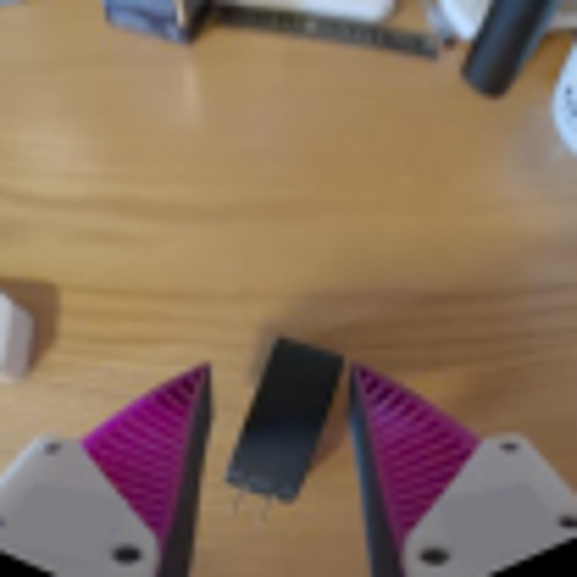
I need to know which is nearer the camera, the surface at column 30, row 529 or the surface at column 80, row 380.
The surface at column 30, row 529.
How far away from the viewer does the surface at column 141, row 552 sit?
7.7 centimeters.
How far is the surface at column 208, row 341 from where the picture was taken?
23.9 centimeters.
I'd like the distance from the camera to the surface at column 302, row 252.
25.3 centimeters.
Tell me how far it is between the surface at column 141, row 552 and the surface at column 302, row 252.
19.2 centimeters.
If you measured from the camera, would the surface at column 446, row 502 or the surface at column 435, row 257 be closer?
The surface at column 446, row 502.
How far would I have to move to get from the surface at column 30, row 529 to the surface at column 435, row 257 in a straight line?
23.0 centimeters.
